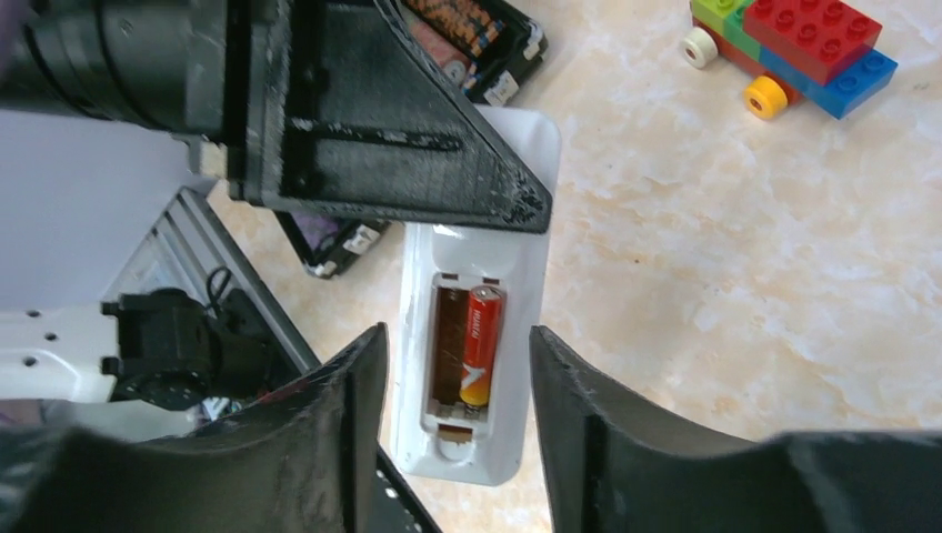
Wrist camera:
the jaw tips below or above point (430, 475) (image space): above
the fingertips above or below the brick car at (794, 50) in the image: below
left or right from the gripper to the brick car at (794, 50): right
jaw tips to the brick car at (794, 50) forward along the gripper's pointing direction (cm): 19.2
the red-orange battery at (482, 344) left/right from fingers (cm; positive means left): -0.8
